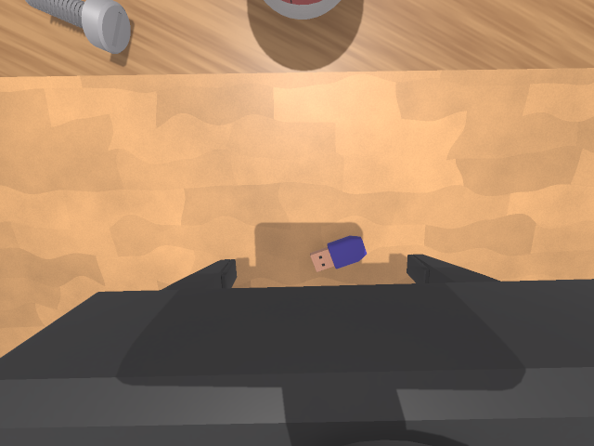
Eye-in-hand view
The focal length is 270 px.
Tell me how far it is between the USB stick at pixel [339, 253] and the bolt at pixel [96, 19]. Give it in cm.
16.7 centimetres.
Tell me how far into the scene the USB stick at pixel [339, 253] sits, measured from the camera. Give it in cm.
16.5 centimetres.
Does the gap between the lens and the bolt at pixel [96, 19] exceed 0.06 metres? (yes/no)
Yes.
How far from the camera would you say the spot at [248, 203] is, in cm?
16.8 centimetres.
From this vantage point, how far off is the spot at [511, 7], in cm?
14.0 centimetres.
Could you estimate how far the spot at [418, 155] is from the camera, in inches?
6.3 inches.
